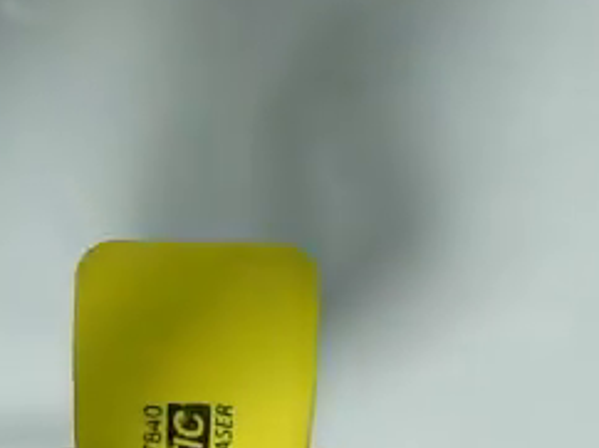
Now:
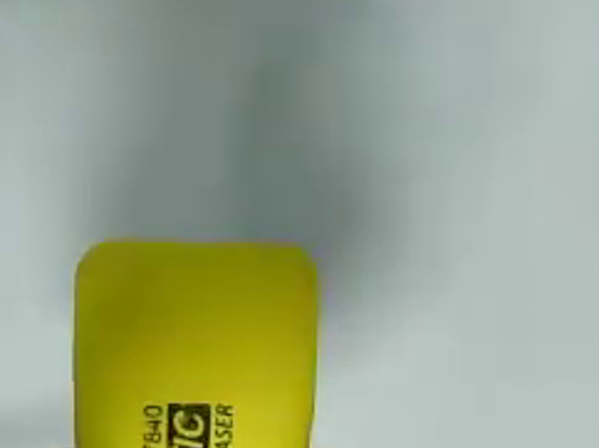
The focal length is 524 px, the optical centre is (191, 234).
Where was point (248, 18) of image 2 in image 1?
[241, 27]
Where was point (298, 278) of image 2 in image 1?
moved
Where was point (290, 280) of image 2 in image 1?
moved
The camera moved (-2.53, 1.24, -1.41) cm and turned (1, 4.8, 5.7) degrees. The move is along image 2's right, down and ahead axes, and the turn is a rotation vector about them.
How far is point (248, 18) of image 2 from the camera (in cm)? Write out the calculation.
In image 1: (241, 27)
Lens distortion: too large to triangulate
Estimated depth ~ 18.1 cm
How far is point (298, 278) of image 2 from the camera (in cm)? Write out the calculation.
In image 1: it moved, so can't triangulate
Estimated depth ~ 9.4 cm
